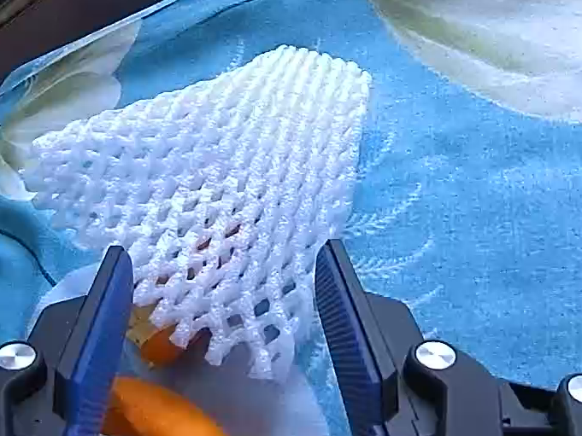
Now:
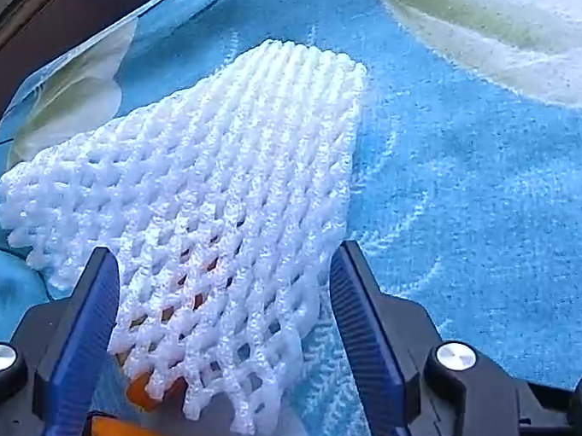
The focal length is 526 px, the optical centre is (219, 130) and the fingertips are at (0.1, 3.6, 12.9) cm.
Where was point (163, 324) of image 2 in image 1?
[189, 280]
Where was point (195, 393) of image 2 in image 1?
[218, 341]
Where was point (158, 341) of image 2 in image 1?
[185, 295]
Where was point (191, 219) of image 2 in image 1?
[214, 190]
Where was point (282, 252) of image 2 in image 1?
[298, 222]
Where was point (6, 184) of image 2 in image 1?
[36, 149]
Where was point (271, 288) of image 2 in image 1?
[288, 252]
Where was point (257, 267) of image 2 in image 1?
[276, 233]
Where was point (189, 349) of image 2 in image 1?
[214, 301]
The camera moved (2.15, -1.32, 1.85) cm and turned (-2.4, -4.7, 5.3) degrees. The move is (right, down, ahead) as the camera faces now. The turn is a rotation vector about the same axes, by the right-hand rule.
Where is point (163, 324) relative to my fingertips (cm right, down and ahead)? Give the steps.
Match in image 1: (189, 280)
Lens distortion: small
Corrected for the turn = (189, 280) rotated by (2.4, 4.7, -5.3) degrees = (245, 257)
Parallax in x = 245 - 163 = 82 px
Pixels from centre = 245 - 219 = 26 px
Depth = (focal length * move right - pixels from centre * move ahead) / parallax = (526 * 2.15 - 26 * 1.85) / 82 = (1130.9 - 48.1) / 82 = 1082.8 / 82 = 13.2 cm
Right of the camera ≈ -1.5 cm
Down from the camera ≈ 5.1 cm
Offset = (right, down, depth) - fingertips = (-1.5, 5.1, 13.2) - (0.1, 3.6, 12.9) = (-1.6, 1.5, 0.3) cm
Would the fingertips close on that exact spot? maybe
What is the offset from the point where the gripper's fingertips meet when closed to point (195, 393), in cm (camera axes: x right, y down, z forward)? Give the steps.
Match in image 1: (218, 341)
Lens distortion: large, but it mostly cancels out here
Corrected for the turn = (218, 341) rotated by (2.4, 4.7, -5.3) degrees = (279, 314)
Parallax in x = 279 - 195 = 84 px
Pixels from centre = 279 - 219 = 60 px
Depth = (focal length * move right - pixels from centre * move ahead) / parallax = (526 * 2.15 - 60 * 1.85) / 84 = (1130.9 - 111) / 84 = 1019.9 / 84 = 12.1 cm
Right of the camera ≈ -0.6 cm
Down from the camera ≈ 6.7 cm
Offset = (right, down, depth) - fingertips = (-0.6, 6.7, 12.1) - (0.1, 3.6, 12.9) = (-0.7, 3.1, -0.8) cm
Would the fingertips close on that exact spot? no
